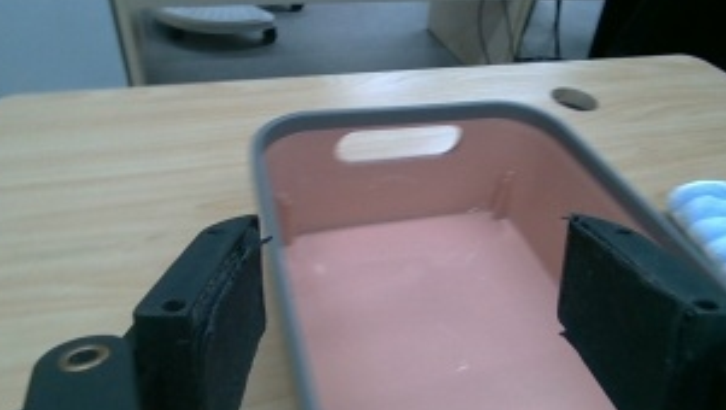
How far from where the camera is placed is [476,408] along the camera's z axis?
0.269 meters

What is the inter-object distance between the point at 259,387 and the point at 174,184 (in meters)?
0.184

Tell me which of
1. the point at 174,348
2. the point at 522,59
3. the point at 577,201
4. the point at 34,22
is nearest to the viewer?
the point at 174,348

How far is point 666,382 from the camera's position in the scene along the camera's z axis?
73 millimetres

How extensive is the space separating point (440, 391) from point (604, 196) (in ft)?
0.464

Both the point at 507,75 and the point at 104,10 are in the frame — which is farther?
the point at 104,10

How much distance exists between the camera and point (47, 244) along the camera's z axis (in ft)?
1.086

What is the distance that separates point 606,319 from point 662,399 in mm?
17

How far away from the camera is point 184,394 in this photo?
2.72 inches

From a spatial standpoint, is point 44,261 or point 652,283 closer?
point 652,283

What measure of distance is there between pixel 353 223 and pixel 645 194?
0.251 metres

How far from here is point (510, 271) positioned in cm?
34.8

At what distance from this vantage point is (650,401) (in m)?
0.076

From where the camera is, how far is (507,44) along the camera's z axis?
1.740 m

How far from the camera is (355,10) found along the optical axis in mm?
2273

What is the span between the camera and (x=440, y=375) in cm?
28.3

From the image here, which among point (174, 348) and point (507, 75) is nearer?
point (174, 348)

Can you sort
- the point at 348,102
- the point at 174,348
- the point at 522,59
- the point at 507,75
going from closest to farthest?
1. the point at 174,348
2. the point at 348,102
3. the point at 507,75
4. the point at 522,59

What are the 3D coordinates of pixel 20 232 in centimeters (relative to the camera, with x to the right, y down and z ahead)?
(-22.3, 1.8, 33.7)

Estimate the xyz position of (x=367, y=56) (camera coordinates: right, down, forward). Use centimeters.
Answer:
(1.7, -54.2, 193.6)

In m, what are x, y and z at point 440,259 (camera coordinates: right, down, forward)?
(0.051, 0.037, 0.350)

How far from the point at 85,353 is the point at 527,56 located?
79.68 inches

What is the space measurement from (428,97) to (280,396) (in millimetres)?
349
